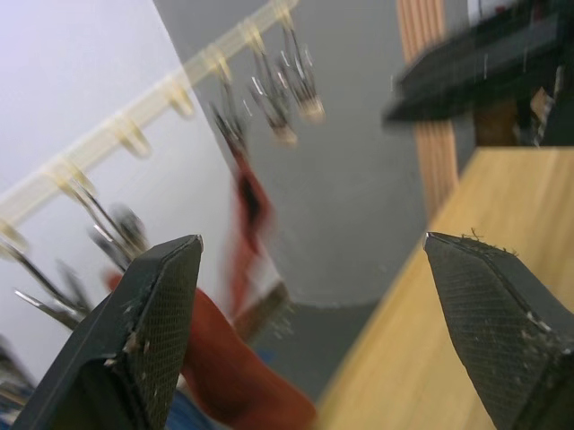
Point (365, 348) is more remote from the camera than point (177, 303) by 23 cm.
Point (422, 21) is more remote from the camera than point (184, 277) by 29 cm.
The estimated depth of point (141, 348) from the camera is 6 cm.
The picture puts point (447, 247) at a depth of 9 cm.
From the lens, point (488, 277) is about 7 cm away.
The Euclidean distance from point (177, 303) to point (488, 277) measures 7 cm.
